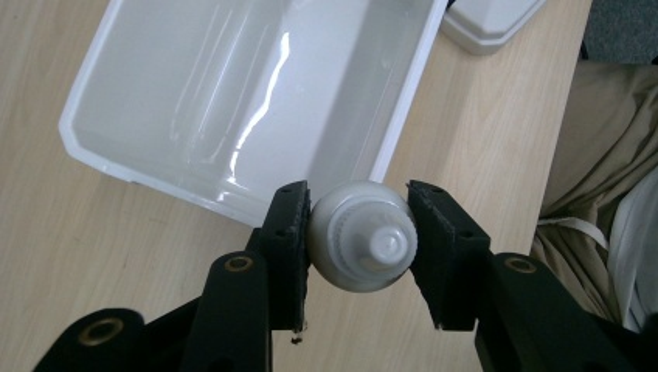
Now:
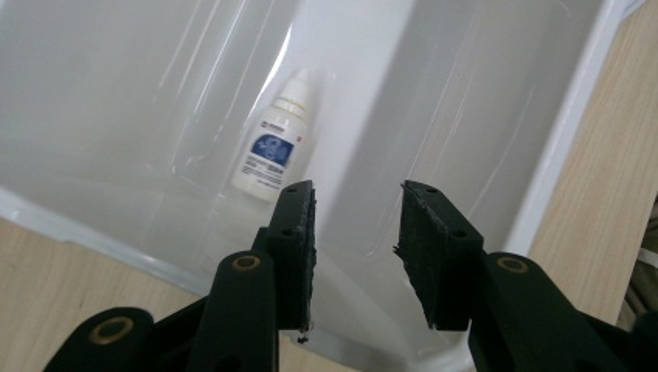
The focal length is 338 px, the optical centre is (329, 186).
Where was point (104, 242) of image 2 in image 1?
[151, 182]
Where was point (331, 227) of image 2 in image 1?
hidden
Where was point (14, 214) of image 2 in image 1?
[104, 168]
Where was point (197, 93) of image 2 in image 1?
[205, 113]
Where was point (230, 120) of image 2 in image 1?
[228, 131]
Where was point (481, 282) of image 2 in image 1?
on the gripper
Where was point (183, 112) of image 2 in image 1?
[195, 126]
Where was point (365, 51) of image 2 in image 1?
[324, 79]
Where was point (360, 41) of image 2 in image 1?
[321, 72]
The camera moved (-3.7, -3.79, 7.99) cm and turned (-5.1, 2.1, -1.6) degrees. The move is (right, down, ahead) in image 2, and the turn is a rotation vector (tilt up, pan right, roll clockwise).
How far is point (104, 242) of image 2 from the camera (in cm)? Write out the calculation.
Same point in image 1: (151, 182)
Lens distortion: small
With the camera's turn undone = (151, 182) rotated by (5.1, -2.1, 1.6) degrees = (134, 146)
Shift in y = 146 - 242 = -96 px
Pixels from centre = 146 - 186 = -40 px
Depth = (focal length * move down - pixels from centre * move ahead) / shift = (338 * (-3.79) - (-40) * 7.99) / (-96) = (-1281.02 - (-319.6)) / (-96) = -961.42 / (-96) = 10.0 cm
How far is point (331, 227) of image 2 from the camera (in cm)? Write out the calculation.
Same point in image 1: hidden, so can't triangulate
Depth by eye: about 22.6 cm
